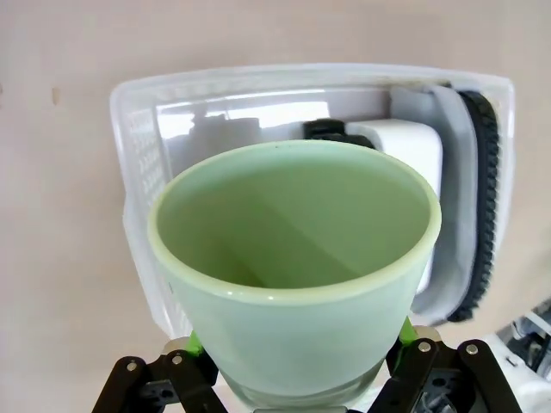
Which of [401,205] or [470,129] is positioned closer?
[401,205]

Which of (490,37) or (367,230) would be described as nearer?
(367,230)

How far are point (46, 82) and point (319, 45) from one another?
22.1 cm

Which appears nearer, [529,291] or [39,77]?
[39,77]

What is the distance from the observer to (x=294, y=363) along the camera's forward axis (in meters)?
0.073

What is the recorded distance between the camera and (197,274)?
0.066 m

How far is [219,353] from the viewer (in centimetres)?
8.3

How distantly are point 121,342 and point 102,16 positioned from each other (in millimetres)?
296

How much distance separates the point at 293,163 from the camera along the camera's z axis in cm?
11.8

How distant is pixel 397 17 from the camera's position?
0.754 ft

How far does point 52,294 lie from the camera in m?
0.237

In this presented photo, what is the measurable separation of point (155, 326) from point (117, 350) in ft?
0.190

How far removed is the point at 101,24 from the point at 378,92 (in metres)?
0.234

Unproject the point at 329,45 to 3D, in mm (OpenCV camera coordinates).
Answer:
(43, -135, 226)

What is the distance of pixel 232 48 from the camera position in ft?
0.692

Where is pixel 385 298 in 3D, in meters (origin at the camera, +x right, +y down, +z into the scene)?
(0.024, 0.019, 0.065)

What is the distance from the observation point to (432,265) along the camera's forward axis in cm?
23.2

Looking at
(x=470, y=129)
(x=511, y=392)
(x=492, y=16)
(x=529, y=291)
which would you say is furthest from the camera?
(x=529, y=291)

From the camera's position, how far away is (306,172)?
0.119 meters

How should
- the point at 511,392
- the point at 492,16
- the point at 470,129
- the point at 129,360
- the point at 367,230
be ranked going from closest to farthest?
the point at 511,392 < the point at 129,360 < the point at 367,230 < the point at 470,129 < the point at 492,16

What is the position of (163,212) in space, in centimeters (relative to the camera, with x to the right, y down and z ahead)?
(-3.3, 0.0, 8.6)

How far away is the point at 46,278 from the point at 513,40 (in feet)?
1.914

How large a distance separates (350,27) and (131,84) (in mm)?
185
